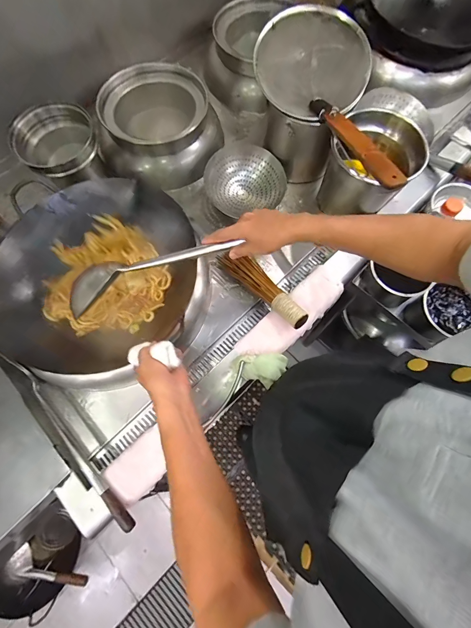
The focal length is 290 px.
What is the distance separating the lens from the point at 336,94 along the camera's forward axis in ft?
2.65

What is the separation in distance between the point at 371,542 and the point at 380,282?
634 mm

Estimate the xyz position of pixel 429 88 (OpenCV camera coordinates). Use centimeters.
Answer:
(68.1, -79.1, 101.7)

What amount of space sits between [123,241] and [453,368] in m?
0.62

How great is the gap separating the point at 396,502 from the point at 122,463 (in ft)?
2.03

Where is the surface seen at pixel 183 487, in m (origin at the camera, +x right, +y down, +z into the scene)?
(-0.066, 0.219, 0.366)

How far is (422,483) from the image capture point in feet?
0.64

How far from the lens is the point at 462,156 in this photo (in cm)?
92.0

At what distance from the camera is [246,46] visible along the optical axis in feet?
3.10

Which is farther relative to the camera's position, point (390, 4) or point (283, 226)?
point (390, 4)

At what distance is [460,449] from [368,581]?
10.1cm

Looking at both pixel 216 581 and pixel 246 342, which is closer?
pixel 216 581

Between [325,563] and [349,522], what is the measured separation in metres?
0.04

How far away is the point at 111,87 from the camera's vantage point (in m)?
0.89

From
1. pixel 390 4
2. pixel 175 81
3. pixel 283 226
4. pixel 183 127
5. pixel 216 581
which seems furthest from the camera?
pixel 390 4

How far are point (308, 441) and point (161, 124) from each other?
110.0 centimetres

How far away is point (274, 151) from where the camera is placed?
90.6cm

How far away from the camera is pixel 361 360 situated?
13.99 inches

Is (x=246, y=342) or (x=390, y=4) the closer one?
(x=246, y=342)

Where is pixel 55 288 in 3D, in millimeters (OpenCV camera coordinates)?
(-377, -54, 608)

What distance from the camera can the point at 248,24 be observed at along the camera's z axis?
100.9 centimetres

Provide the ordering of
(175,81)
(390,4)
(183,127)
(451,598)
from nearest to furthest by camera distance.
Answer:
(451,598) < (175,81) < (183,127) < (390,4)

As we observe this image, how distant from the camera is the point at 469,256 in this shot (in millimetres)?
345
